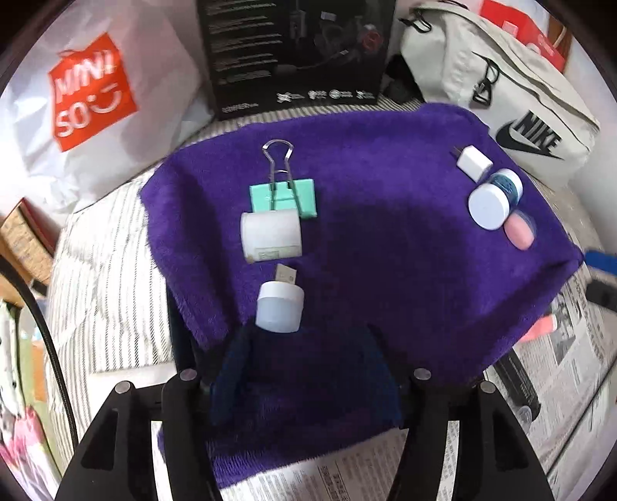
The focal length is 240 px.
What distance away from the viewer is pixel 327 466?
95 mm

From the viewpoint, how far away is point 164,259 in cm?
10.7

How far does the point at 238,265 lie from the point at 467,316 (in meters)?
0.152

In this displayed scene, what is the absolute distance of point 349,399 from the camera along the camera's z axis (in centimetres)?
10.7

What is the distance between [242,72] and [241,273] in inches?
8.47

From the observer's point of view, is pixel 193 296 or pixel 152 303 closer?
pixel 193 296

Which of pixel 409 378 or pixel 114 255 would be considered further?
pixel 114 255

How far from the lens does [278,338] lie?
0.402ft

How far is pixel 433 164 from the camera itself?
18.9 cm

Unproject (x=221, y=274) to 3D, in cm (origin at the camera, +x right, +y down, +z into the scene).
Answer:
(-4.9, 0.4, 13.3)

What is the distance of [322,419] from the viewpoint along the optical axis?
10.3cm

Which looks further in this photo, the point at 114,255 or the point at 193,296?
the point at 114,255

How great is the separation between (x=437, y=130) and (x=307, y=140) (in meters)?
0.147

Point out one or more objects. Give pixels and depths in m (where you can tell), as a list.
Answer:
- white charger [474, 161]: 0.169 m
- Miniso bag [91, 99]
- green binder clip [284, 194]: 0.147 m
- white tape roll [269, 237]: 0.122 m
- purple towel [385, 239]: 0.151 m
- white USB plug light [280, 306]: 0.111 m

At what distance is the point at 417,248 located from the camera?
0.148 meters

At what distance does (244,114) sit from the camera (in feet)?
0.753

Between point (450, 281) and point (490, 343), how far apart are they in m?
0.052

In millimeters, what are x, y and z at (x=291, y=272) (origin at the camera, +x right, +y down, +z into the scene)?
(-7, 3, 128)
